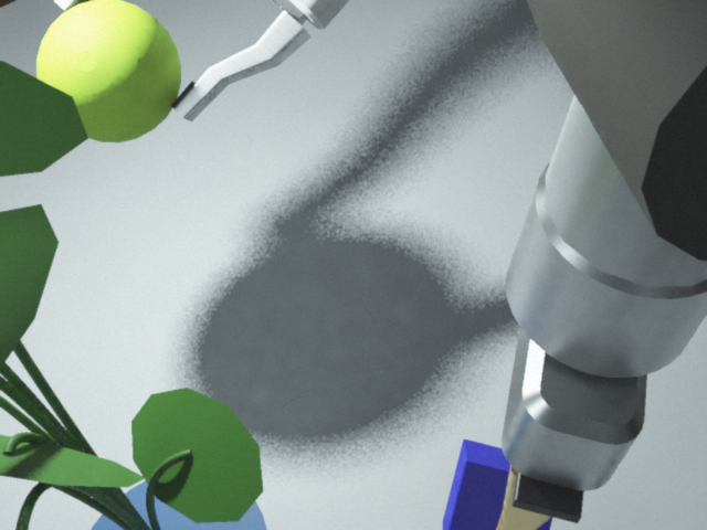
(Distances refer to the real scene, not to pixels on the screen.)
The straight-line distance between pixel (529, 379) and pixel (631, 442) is 0.039 meters.
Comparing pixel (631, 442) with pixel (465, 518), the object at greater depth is pixel (465, 518).
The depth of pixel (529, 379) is 0.341 meters.
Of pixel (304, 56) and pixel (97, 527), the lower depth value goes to pixel (97, 527).
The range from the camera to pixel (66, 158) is 0.904 meters.
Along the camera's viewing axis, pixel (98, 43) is 0.522 meters out.
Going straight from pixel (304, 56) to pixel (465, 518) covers 0.559 meters.
